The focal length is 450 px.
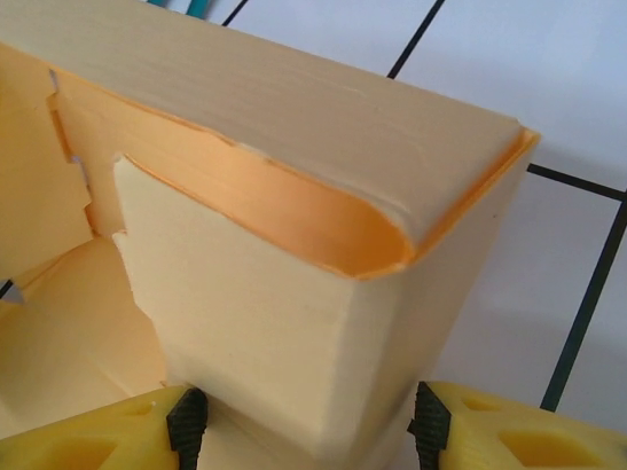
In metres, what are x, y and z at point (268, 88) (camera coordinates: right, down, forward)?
(-0.007, -0.023, 0.072)

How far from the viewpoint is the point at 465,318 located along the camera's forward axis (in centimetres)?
14.7

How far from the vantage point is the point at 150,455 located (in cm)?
6.5

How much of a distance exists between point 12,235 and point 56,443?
117 millimetres

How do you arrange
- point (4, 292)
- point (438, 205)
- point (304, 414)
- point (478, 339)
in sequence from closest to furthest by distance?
1. point (438, 205)
2. point (304, 414)
3. point (478, 339)
4. point (4, 292)

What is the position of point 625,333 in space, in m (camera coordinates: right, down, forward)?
(0.093, 0.029, 0.136)

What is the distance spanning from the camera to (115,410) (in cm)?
7.6

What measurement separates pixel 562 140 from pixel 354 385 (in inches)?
5.75

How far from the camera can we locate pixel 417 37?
208 millimetres

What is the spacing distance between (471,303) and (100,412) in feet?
0.377

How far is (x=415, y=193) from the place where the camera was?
2.16 inches

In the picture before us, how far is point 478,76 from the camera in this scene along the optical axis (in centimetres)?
19.1

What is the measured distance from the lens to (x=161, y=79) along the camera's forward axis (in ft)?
0.238

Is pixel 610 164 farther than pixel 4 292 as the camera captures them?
No

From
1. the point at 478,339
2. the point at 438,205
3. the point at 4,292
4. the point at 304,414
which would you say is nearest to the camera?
the point at 438,205

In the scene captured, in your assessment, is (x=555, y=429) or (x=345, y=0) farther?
(x=345, y=0)

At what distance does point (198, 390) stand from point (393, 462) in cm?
7.1

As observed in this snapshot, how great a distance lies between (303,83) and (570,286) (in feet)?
0.384

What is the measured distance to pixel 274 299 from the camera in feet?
0.211

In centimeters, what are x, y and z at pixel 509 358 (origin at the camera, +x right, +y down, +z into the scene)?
(6.0, 3.8, 13.9)

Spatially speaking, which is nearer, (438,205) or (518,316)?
(438,205)

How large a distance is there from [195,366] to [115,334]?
0.084 metres

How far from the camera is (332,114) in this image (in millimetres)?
67
